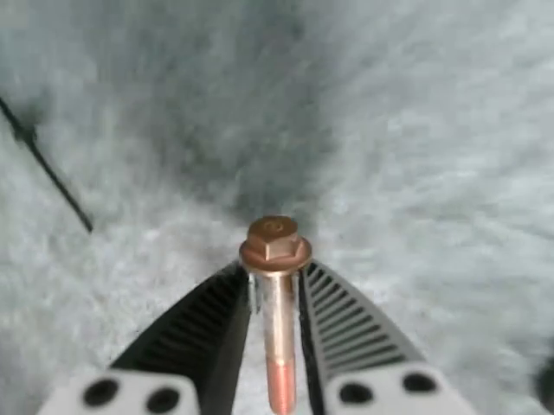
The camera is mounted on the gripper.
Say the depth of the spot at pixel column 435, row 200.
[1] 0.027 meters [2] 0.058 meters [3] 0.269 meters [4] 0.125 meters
4
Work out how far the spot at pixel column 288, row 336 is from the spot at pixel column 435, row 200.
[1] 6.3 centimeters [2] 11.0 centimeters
1
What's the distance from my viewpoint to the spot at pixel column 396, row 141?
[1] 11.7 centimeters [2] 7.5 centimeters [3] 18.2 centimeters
1
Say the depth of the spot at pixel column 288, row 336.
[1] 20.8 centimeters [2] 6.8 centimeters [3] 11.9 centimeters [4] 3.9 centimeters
3
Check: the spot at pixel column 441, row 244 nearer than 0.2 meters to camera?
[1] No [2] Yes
2
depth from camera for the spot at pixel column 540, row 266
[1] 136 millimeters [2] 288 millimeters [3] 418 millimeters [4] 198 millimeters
1
